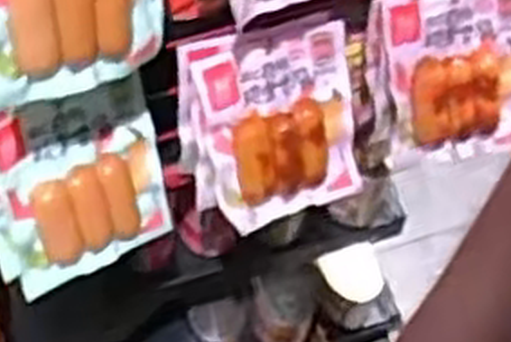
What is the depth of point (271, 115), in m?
0.834
